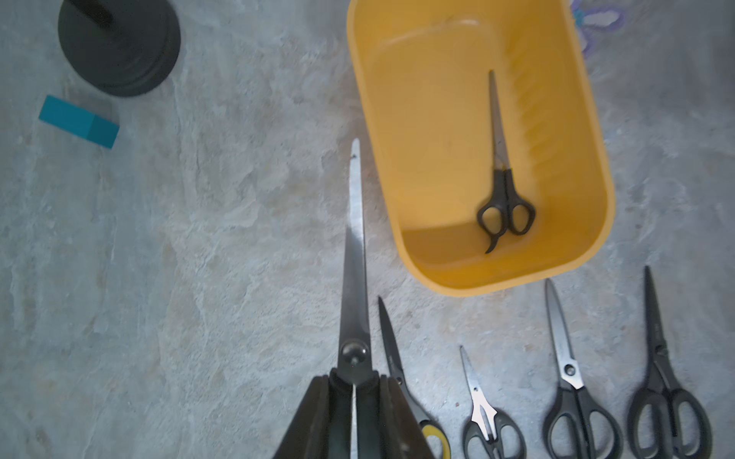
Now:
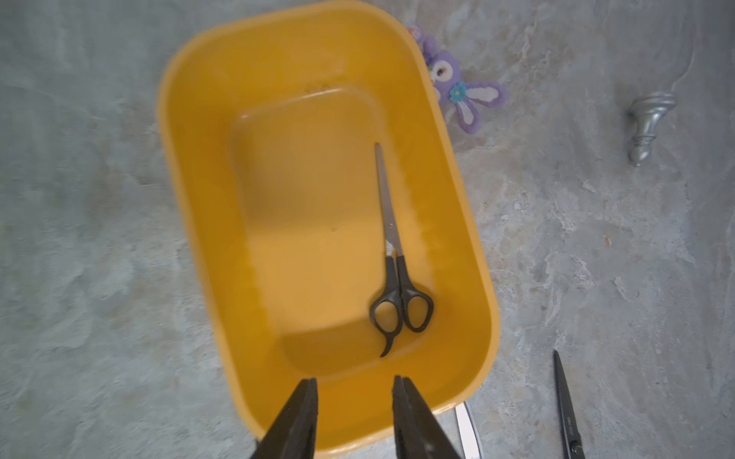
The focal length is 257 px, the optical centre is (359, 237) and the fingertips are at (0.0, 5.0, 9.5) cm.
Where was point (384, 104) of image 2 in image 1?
[502, 34]
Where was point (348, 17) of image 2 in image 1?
out of view
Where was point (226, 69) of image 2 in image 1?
out of view
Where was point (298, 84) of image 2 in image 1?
[427, 16]
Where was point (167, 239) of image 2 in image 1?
[314, 148]
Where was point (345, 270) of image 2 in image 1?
[458, 179]
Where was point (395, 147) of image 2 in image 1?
[508, 73]
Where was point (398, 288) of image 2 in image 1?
[504, 195]
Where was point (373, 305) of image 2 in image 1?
[481, 210]
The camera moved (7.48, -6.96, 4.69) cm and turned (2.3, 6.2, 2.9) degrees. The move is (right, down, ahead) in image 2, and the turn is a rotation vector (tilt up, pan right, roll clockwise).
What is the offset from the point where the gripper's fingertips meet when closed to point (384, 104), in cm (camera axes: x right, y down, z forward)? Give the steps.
In image 1: (502, 34)
Lens distortion: small
Without the rotation = (502, 34) rotated by (-2.3, -6.2, -2.9) degrees = (455, 54)
Shift in x = 455 - 384 = 71 px
Pixels from centre = 455 - 359 = 96 px
Depth = (focal length · move right - pixels from centre · move ahead) / shift = (257 · 7.48 - 96 · 4.69) / 71 = (1922.36 - 450.24) / 71 = 1472.12 / 71 = 20.7 cm
Right of the camera ≈ 2.1 cm
Down from the camera ≈ -10.1 cm
From the fingertips = (right, down, depth) - fingertips = (2.1, -10.1, 20.7) - (0.0, 5.0, 9.5) = (2.1, -15.1, 11.2) cm
Would the fingertips close on that exact spot? no
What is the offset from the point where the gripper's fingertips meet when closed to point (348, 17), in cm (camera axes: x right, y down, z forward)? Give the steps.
In image 1: out of view, so can't triangulate
Estimated depth ≈ 16.1 cm
Right of the camera ≈ -0.7 cm
Down from the camera ≈ -13.0 cm
From the fingertips = (right, down, depth) - fingertips = (-0.7, -13.0, 16.1) - (0.0, 5.0, 9.5) = (-0.7, -18.0, 6.6) cm
Would the fingertips close on that exact spot? no
